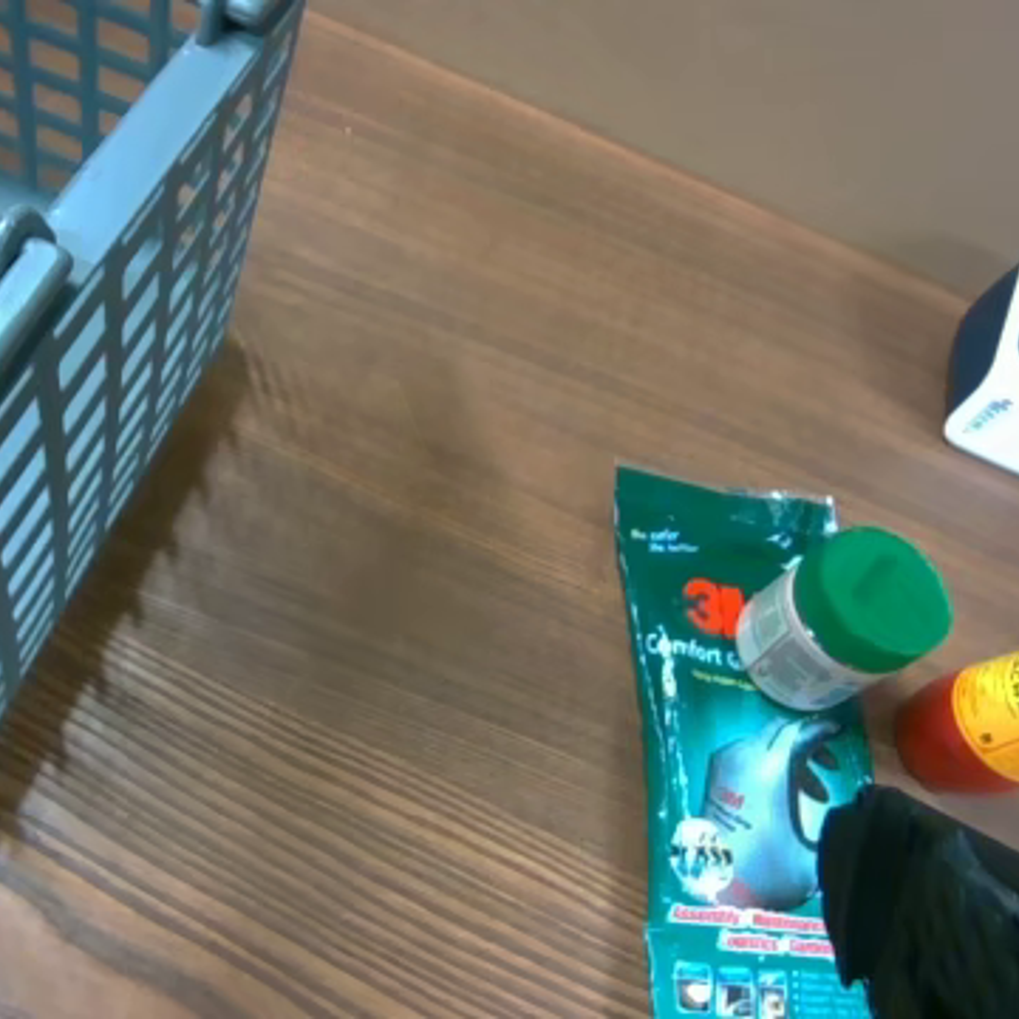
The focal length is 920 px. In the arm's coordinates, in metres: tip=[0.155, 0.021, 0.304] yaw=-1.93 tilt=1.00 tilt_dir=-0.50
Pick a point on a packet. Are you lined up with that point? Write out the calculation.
Packet: at (754, 765)
Going straight down, the gripper lands at: (225, 987)
Error right in the image ≈ 0.244 m
Error up in the image ≈ 0.102 m
Image right, in the arm's axes = (cos(yaw), sin(yaw)) = (cos(-1.93), sin(-1.93)) = (-0.352, -0.936)
Image up, in the arm's axes = (-sin(yaw), cos(yaw)) = (0.936, -0.352)
Move = error right * image right + error up * image up = 0.244 * (-0.352, -0.936) + 0.102 * (0.936, -0.352) = (0.010, -0.264) m
Target = tip + move = (0.155, 0.021) + (0.010, -0.264) = (0.165, -0.243) m
Length of the move = sqrt(0.010^2 + (-0.264)^2) = 0.264 m
Lined up (within 0.02 m)? 0.264 >= 0.02, so no
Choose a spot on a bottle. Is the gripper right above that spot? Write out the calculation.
Bottle: at (1011, 720)
Going straight down, the gripper lands at: (225, 987)
Error right in the image ≈ 0.345 m
Error up in the image ≈ 0.114 m
Image right, in the arm's axes = (cos(yaw), sin(yaw)) = (cos(-1.93), sin(-1.93)) = (-0.352, -0.936)
Image up, in the arm's axes = (-sin(yaw), cos(yaw)) = (0.936, -0.352)
Move = error right * image right + error up * image up = 0.345 * (-0.352, -0.936) + 0.114 * (0.936, -0.352) = (-0.015, -0.363) m
Target = tip + move = (0.155, 0.021) + (-0.015, -0.363) = (0.140, -0.342) m
Length of the move = sqrt((-0.015)^2 + (-0.363)^2) = 0.363 m
Lined up (within 0.02 m)? 0.363 >= 0.02, so no
